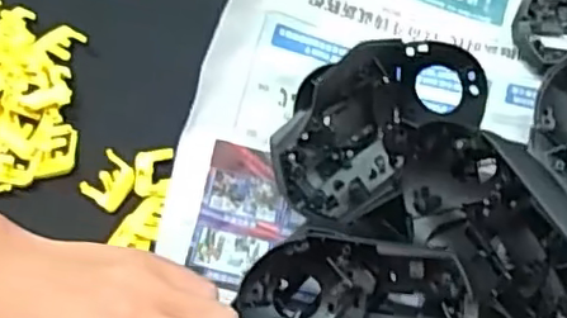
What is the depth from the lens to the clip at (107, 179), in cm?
44.4
